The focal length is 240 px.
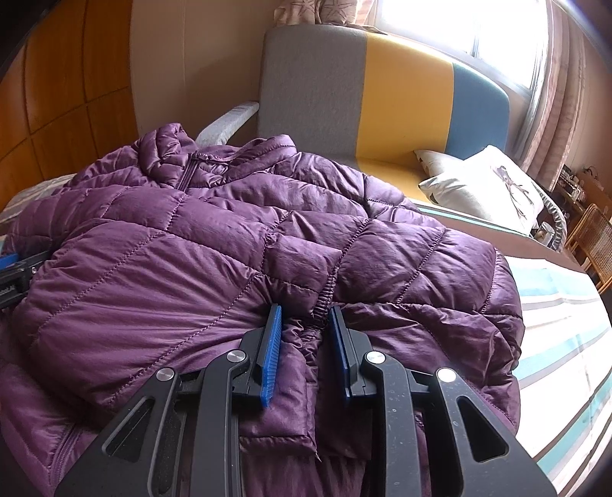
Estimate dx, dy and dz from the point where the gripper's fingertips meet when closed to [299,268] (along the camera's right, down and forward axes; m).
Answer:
(-0.006, -0.030, -0.006)

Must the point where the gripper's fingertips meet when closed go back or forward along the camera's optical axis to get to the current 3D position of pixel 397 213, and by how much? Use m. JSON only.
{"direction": "forward", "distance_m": 0.049}

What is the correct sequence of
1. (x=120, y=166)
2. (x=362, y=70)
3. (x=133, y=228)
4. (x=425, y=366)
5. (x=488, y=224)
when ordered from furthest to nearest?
1. (x=362, y=70)
2. (x=488, y=224)
3. (x=120, y=166)
4. (x=133, y=228)
5. (x=425, y=366)

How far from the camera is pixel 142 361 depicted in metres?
0.089

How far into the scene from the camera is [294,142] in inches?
31.83

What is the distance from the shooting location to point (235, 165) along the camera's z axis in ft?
0.688

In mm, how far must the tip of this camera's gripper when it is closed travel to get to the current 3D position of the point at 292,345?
26

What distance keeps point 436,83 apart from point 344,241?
962 millimetres

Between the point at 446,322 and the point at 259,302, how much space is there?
99 millimetres

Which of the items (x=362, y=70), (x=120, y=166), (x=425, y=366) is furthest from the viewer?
(x=362, y=70)

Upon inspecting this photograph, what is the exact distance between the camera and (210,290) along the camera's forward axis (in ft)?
0.378

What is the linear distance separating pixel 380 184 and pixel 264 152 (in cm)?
11.6

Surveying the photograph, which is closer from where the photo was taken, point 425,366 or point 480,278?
point 425,366

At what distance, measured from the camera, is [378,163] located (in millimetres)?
816

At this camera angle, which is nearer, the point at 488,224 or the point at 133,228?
the point at 133,228

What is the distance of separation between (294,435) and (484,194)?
0.621m

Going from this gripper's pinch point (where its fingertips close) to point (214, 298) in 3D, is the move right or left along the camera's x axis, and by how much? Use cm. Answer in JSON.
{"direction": "left", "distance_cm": 5.0}

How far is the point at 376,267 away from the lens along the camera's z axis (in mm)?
127

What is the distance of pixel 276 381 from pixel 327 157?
0.821 metres

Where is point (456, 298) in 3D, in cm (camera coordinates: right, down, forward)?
(8.5, 2.4, 11.4)

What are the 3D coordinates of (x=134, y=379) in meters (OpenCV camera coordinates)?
(-0.086, 0.061, 0.081)

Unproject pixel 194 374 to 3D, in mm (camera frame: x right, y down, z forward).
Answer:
(-42, 43, 72)

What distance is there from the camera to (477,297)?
0.370 feet

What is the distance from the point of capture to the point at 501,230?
0.783ft

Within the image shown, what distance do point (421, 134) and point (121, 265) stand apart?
982 mm

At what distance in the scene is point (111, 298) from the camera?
0.320 feet

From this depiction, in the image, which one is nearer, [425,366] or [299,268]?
[425,366]
